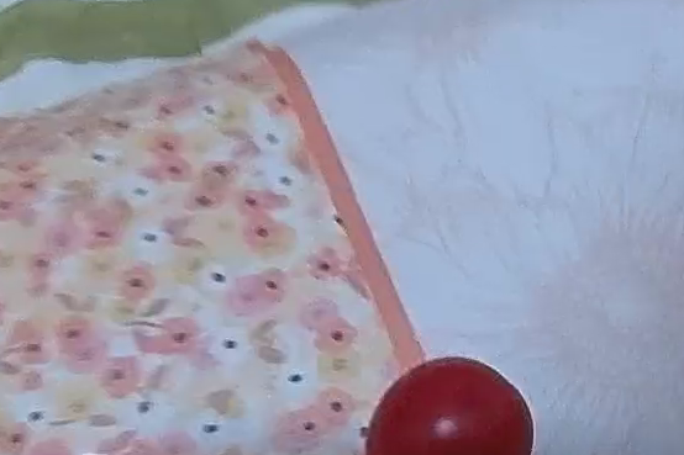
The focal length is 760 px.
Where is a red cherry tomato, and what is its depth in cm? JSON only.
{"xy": [447, 439], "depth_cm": 13.4}
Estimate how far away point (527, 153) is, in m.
0.191
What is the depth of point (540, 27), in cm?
21.0
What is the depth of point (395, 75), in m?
0.199
